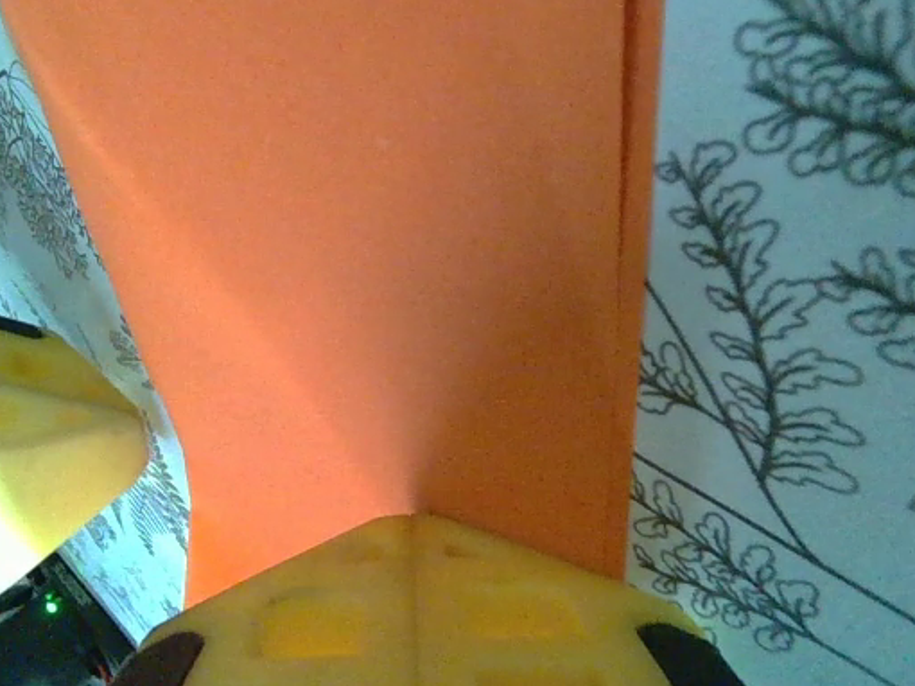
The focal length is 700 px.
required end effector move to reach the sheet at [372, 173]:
Left: 5 mm / up: 52 mm / back: 4 mm
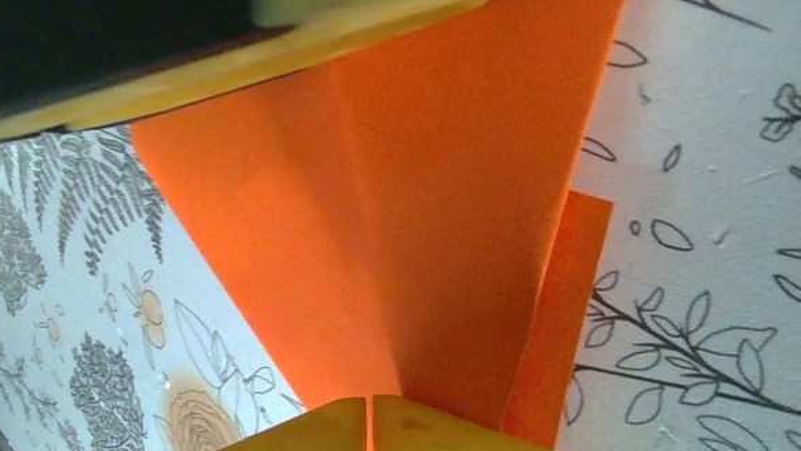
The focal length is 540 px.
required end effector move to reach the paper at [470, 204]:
Right: 15 mm / up: 39 mm / forward: 4 mm
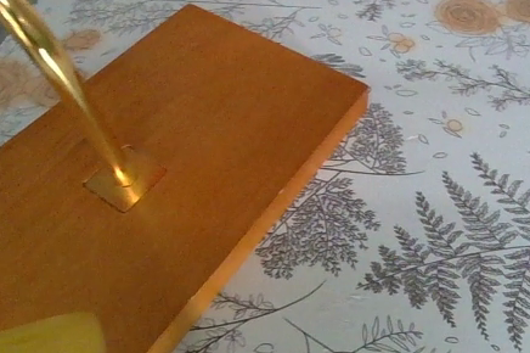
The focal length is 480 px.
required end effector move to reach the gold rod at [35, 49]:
Left: 92 mm / up: 39 mm / forward: 73 mm
